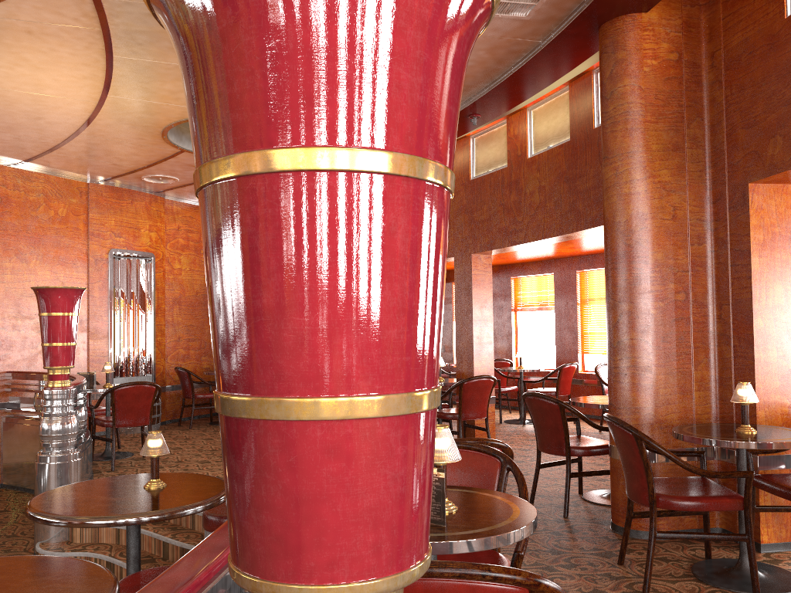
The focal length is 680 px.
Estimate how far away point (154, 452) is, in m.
3.080
